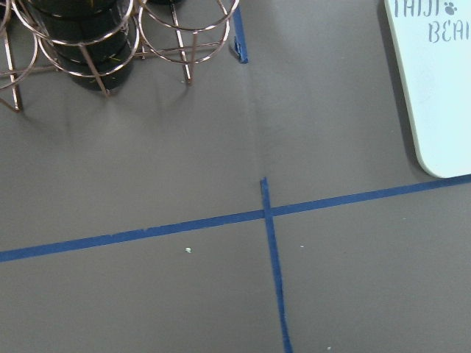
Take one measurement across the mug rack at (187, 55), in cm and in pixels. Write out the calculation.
Actual span: about 21.3 cm
Opposite edges: (5, 56), (213, 56)
Apparent span = 213 - 5 = 208 px
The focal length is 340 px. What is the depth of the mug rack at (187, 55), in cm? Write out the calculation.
Depth = focal length * actual span / apparent span = 340 * 21.3 / 208 = 34.8 cm
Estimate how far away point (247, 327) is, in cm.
36.2
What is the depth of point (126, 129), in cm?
36.2
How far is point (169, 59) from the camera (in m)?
0.38
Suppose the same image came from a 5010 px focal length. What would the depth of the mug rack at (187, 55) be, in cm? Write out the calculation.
Depth = focal length * actual span / apparent span = 5010 * 21.3 / 208 = 513.0 cm
